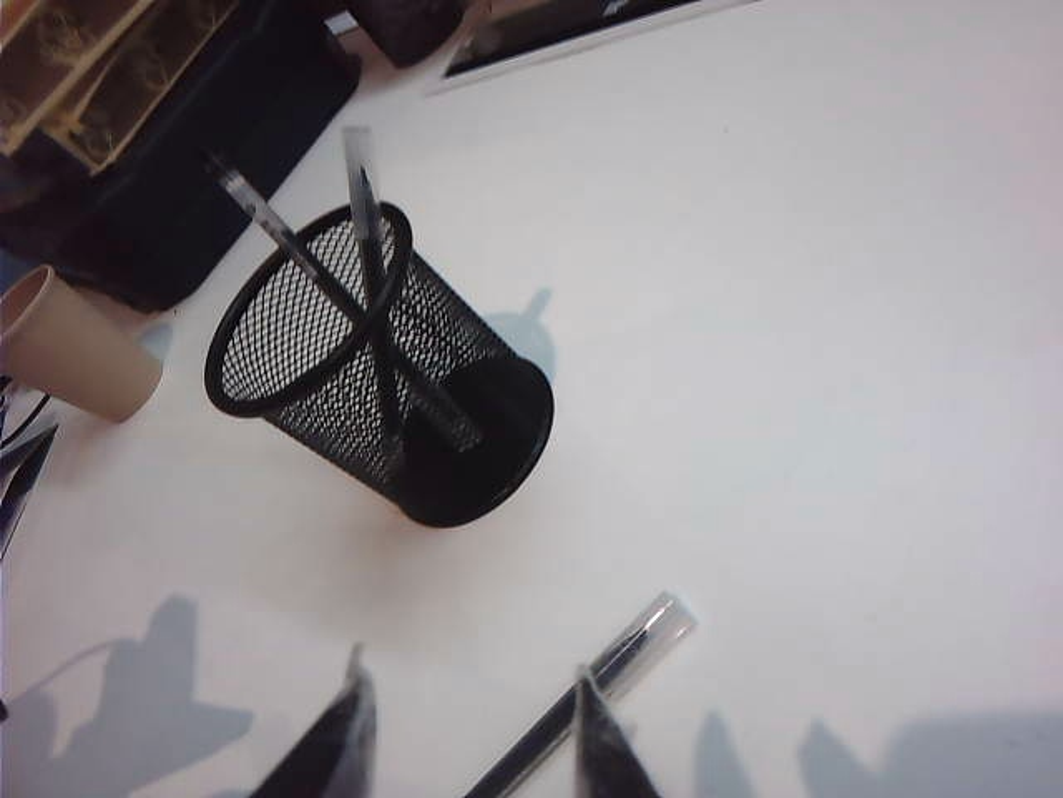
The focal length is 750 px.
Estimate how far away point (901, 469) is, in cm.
21.6
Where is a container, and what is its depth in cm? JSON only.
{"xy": [374, 374], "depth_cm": 24.1}
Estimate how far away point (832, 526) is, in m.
0.218
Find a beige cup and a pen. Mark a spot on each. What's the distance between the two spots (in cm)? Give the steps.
Beige cup: at (75, 349), depth ≈ 47.7 cm
Pen: at (618, 672), depth ≈ 22.7 cm
Gap across the image ≈ 33.5 cm
Depth gap = 47.7 − 22.7 = 25.0 cm
Straight-line distance = √(gap across the image² + depth gap²) = √(33.5² + 25.0²) = 41.8 cm
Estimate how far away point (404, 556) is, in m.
0.304
